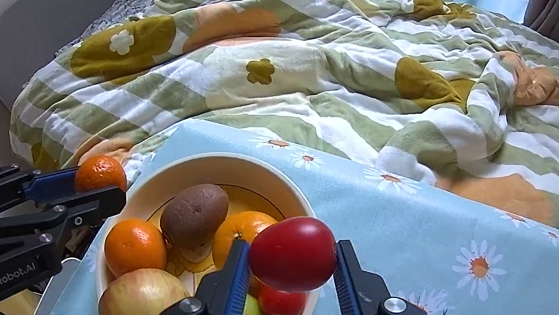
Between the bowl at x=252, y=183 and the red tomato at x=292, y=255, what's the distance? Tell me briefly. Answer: It comes to 16.5cm.
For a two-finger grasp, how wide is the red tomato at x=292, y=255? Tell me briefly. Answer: Somewhere near 3.3cm.
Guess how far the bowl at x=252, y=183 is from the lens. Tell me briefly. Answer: Estimated at 26.5cm.
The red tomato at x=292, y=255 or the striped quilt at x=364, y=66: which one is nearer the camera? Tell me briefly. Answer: The red tomato is the nearer one.
